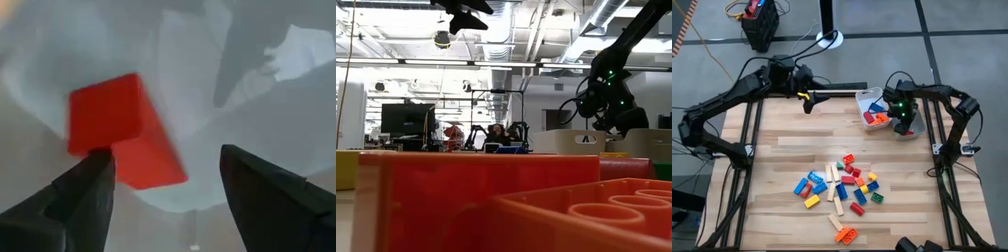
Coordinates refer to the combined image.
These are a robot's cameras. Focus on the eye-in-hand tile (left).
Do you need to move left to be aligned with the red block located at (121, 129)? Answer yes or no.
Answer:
Yes.
